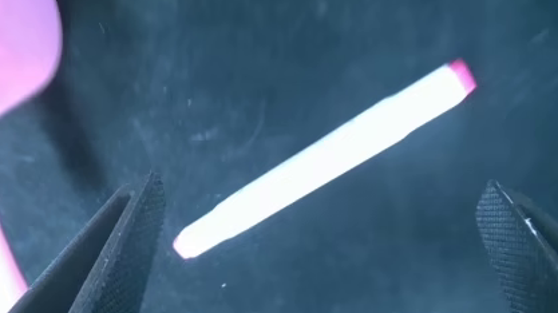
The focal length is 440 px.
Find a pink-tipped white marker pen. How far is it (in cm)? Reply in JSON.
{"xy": [406, 110], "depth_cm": 17.3}
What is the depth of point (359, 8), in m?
0.158
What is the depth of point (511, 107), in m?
0.172
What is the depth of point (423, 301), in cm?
23.4
